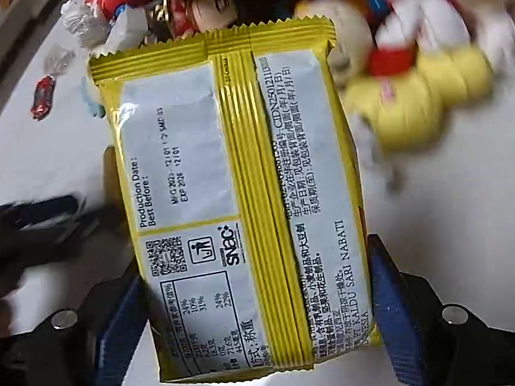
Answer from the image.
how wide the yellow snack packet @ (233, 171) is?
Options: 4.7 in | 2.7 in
2.7 in
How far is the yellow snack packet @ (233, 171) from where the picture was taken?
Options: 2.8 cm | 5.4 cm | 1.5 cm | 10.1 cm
10.1 cm
